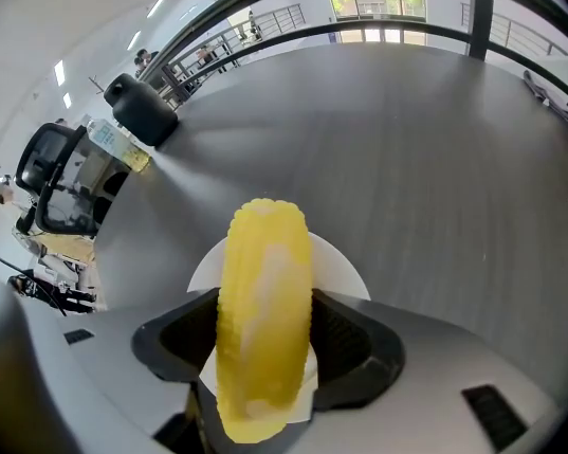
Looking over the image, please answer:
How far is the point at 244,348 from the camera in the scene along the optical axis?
0.07 meters

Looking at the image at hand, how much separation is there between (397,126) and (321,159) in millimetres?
96

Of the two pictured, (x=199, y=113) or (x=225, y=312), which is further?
(x=199, y=113)

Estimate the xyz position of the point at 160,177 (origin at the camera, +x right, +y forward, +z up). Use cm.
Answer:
(-25.4, 26.4, 10.1)

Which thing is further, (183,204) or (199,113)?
(199,113)

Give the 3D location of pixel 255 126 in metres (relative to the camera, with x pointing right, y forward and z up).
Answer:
(-0.040, 0.210, 0.150)

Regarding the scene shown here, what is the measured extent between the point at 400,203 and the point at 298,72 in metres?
0.31

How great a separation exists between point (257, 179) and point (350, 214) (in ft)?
0.34

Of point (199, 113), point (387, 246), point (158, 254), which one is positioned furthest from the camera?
point (199, 113)

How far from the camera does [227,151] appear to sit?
20.9cm

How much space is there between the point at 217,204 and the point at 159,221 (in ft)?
0.41

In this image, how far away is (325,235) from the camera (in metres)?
0.13

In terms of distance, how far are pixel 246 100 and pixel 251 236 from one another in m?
0.31

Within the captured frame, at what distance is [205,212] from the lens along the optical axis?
7.15 inches

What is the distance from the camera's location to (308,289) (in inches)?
3.32

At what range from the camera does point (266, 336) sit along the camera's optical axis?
70 millimetres

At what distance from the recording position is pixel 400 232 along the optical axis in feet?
0.36

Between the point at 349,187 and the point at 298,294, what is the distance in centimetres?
10.1

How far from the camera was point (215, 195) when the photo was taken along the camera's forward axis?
187 millimetres

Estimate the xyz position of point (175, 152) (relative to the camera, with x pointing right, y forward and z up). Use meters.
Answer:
(-0.234, 0.279, 0.160)

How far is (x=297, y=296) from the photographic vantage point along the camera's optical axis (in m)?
0.08

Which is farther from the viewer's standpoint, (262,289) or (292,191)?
(292,191)

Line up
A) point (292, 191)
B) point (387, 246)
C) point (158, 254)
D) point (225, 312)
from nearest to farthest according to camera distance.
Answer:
point (225, 312), point (387, 246), point (292, 191), point (158, 254)
